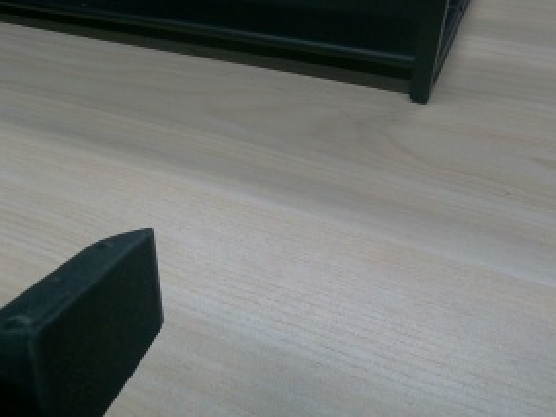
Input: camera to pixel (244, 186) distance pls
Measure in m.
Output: I'd say 0.261 m.
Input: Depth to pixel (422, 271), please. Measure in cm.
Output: Depth: 20.5 cm.
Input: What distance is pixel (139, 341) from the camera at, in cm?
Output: Pixel (139, 341) sits about 8.4 cm away.
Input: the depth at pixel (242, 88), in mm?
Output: Roughly 341 mm from the viewpoint.
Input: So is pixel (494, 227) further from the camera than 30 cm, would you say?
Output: no
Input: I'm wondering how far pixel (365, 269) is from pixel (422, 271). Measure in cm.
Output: About 2.8 cm, straight-line.
